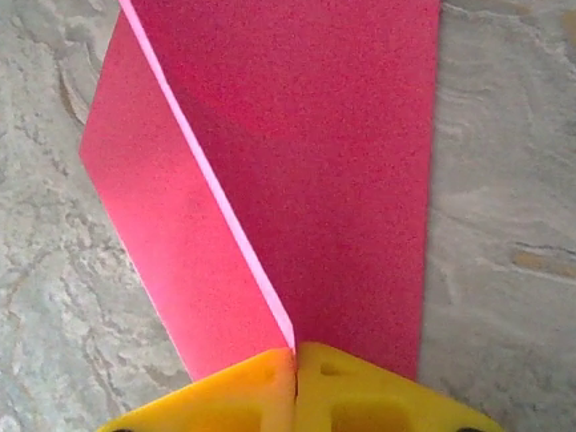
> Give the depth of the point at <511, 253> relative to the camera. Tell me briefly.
Maybe 0.092 metres.
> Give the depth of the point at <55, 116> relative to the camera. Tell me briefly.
Maybe 0.148 metres.
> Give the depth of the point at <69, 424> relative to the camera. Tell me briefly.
Maybe 0.118 metres.
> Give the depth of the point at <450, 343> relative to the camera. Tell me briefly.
Maybe 0.092 metres.
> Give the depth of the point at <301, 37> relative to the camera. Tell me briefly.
Maybe 0.109 metres.
